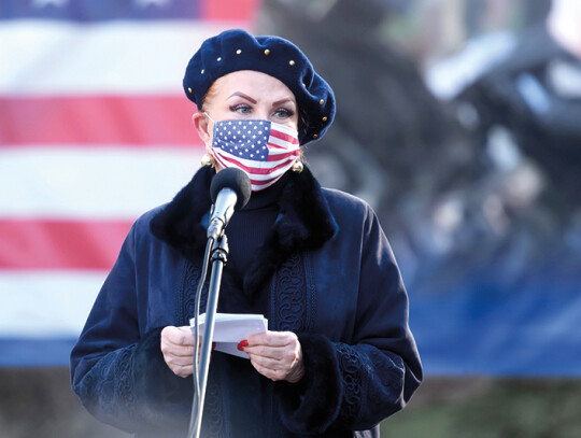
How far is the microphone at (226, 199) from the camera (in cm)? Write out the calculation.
Edges: (224, 168), (219, 236)
Actual size across the view ≈ 10.4 cm
Size in pixels = √((224 − 219)² + (236 − 168)²) = 68 px
Focal length ≈ 3240 px
Distance from the camera = focal length × actual size ÷ size in pixels = 3240 × 10.4 ÷ 68 = 495.5 cm
